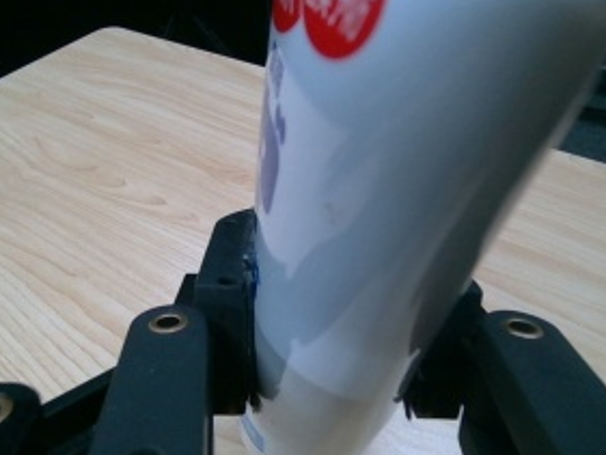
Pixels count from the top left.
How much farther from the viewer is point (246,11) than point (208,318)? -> approx. 1.501 metres
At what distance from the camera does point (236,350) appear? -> approx. 0.076 metres
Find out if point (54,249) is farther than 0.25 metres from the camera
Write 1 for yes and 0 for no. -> 1
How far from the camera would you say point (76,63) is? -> approx. 0.583 metres
